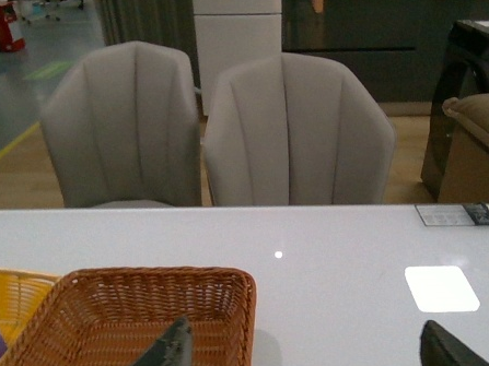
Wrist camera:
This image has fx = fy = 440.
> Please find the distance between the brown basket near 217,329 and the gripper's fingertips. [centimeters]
43.1
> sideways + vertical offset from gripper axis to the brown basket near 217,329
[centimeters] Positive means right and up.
[-7.2, -28.6]
